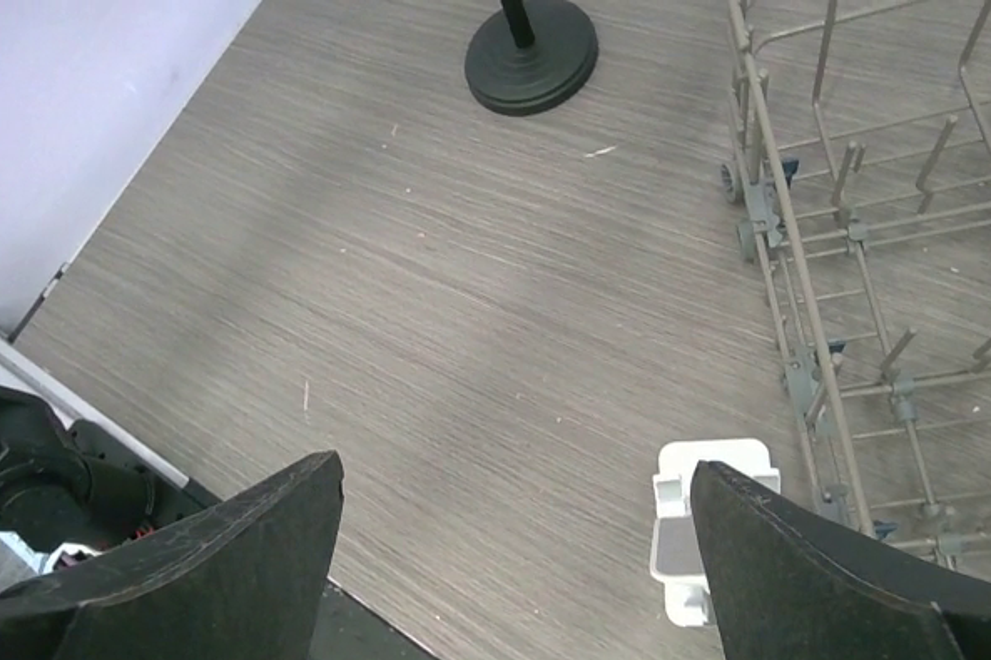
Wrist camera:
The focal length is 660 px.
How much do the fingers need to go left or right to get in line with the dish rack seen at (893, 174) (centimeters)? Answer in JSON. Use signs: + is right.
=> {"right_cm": 24.7}
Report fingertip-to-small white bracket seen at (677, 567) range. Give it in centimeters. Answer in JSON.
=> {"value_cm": 16.2}
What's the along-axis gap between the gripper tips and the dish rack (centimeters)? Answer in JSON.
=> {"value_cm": 31.3}
